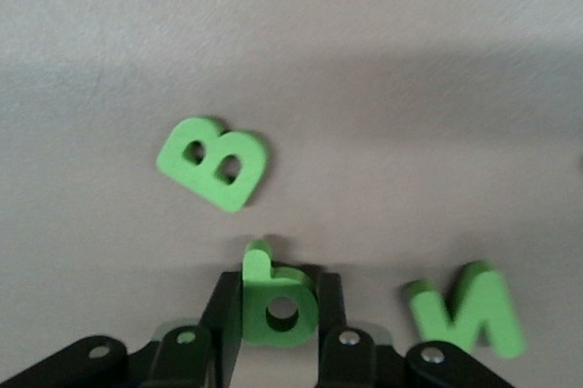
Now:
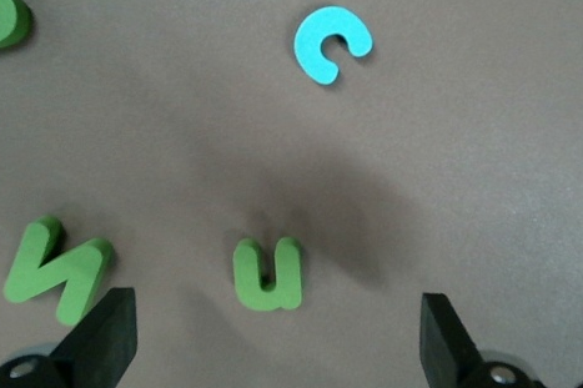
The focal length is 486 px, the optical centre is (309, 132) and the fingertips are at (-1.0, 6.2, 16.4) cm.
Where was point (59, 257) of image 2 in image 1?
[462, 306]
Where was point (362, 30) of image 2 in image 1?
out of view
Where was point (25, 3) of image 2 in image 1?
[251, 129]
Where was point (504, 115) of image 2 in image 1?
out of view
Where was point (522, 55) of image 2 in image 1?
out of view
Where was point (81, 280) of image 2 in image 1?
[499, 308]
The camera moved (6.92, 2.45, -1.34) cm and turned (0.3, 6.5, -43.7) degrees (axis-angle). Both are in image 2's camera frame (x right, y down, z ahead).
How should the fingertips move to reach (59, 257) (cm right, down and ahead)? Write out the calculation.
Same point in image 1: (462, 306)
Lens distortion: small
Without the rotation = (462, 306) rotated by (-0.3, -6.5, 43.7) degrees = (249, 344)
Parallax in x = 249 - 59 = 190 px
Pixels from centre = 249 - 309 = -60 px
Depth = (focal length * move right - pixels from centre * move ahead) / parallax = (486 * 6.92 - (-60) * (-1.34)) / 190 = (3363.12 - 80.4) / 190 = 3282.72 / 190 = 17.3 cm
Right of the camera = (x - centre x) * depth / focal length = (59 - 309) * 17.3 / 486 = -8.9 cm
Down from the camera = (y - centre y) * depth / focal length = (257 - 132) * 17.3 / 486 = 4.4 cm
Offset = (right, down, depth) - fingertips = (-8.9, 4.4, 17.3) - (-1.0, 6.2, 16.4) = (-7.9, -1.8, 0.9) cm
Between the fingers? no
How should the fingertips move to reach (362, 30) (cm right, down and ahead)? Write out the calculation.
Same point in image 1: out of view, so can't triangulate
Depth ≈ 15.8 cm
Right of the camera = (x - centre x) * depth / focal length = (362 - 309) * 15.8 / 486 = 1.7 cm
Down from the camera = (y - centre y) * depth / focal length = (30 - 132) * 15.8 / 486 = -3.3 cm
Offset = (right, down, depth) - fingertips = (1.7, -3.3, 15.8) - (-1.0, 6.2, 16.4) = (2.7, -9.5, -0.6) cm
Between the fingers? no
